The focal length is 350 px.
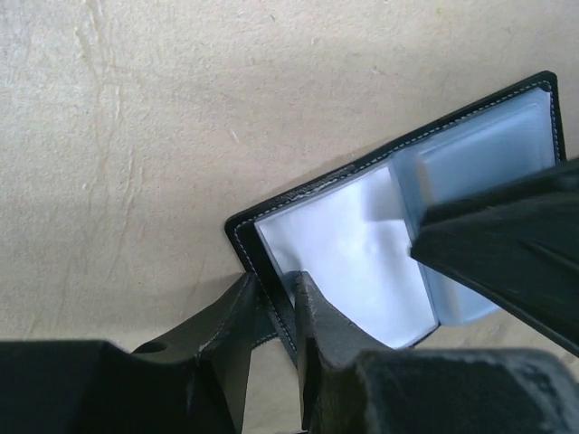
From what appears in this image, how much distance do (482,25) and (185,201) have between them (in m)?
0.140

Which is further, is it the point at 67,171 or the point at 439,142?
the point at 439,142

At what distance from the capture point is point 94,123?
0.118 meters

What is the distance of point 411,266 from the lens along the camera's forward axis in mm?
166

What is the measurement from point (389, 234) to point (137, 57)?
120mm

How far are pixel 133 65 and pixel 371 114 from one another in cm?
8.9

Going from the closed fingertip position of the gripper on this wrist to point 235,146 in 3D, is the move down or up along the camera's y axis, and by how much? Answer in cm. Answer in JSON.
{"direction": "up", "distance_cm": 5.3}

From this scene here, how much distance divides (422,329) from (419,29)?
139 mm

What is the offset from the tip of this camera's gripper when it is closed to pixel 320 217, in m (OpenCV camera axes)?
(0.019, -0.026, 0.000)

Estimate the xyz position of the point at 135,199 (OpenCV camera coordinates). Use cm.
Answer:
(-5.9, -0.8, 13.0)

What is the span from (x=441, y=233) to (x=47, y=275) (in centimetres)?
14.5

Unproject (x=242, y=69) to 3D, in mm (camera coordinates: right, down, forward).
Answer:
(-18, -54, 125)

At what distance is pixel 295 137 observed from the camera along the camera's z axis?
13.8 centimetres

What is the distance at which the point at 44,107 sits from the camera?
113 millimetres

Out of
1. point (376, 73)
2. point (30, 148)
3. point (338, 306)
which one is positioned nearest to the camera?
point (30, 148)

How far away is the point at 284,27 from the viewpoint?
124 millimetres

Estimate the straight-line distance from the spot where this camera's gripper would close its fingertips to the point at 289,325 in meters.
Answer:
0.027

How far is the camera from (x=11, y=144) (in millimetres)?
114

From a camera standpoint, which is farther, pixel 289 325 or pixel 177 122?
pixel 289 325

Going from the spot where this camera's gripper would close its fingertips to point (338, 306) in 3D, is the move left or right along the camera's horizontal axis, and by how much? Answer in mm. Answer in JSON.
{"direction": "right", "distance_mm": 29}

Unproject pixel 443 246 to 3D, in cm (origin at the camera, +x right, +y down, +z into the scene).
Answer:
(5.3, 0.9, 12.5)

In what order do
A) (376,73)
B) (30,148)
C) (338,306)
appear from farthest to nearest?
1. (338,306)
2. (376,73)
3. (30,148)

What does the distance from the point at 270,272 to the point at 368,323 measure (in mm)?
56

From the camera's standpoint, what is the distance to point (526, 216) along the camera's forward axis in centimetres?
10.8

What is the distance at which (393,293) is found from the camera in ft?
0.548

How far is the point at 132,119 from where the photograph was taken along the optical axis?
0.121m

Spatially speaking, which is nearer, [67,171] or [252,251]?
[67,171]
